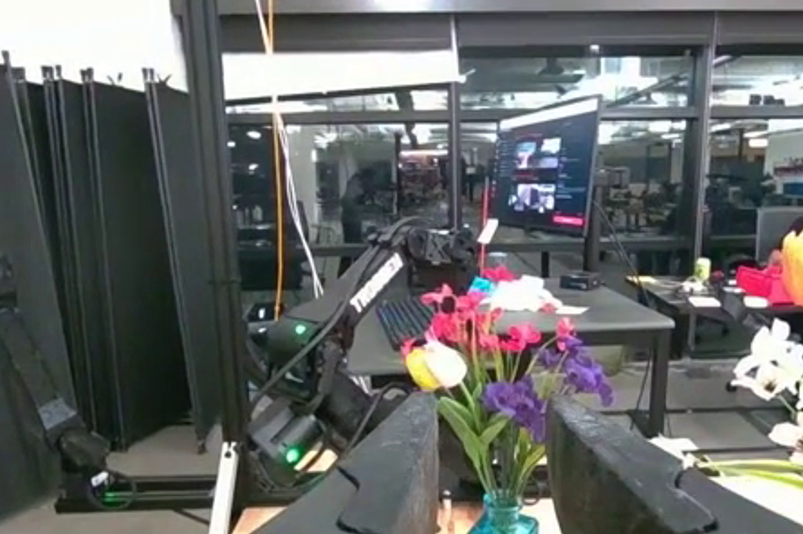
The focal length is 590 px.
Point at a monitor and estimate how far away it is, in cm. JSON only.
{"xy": [547, 139], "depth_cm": 144.2}
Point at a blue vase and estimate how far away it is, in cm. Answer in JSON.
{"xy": [502, 533], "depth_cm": 65.3}
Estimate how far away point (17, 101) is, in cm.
214.6
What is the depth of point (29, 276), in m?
2.193
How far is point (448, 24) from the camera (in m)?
3.309
